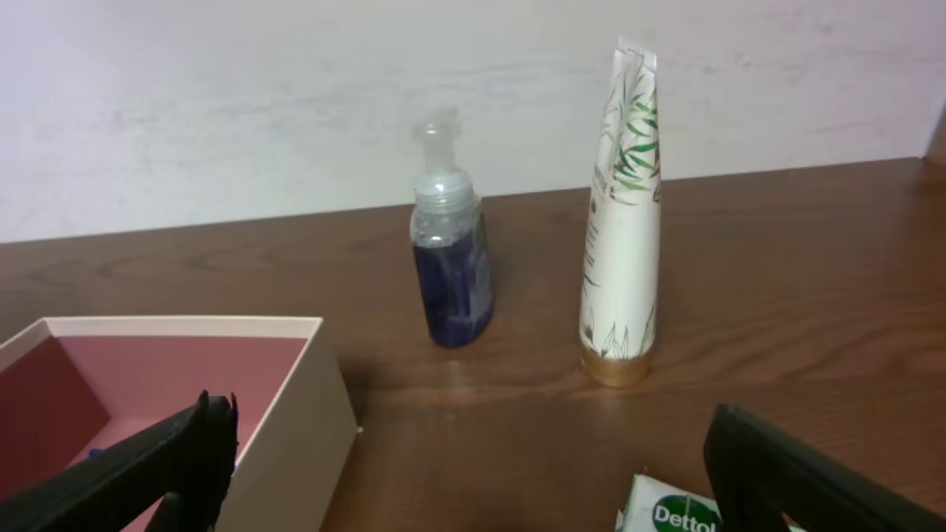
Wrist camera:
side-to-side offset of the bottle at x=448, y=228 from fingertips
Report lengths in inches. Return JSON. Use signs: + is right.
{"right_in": -0.6}
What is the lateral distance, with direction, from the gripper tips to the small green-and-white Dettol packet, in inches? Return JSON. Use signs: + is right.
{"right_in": 3.5}
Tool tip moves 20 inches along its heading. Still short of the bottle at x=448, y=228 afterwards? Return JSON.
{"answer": false}
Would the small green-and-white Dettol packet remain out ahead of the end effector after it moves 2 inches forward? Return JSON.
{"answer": true}
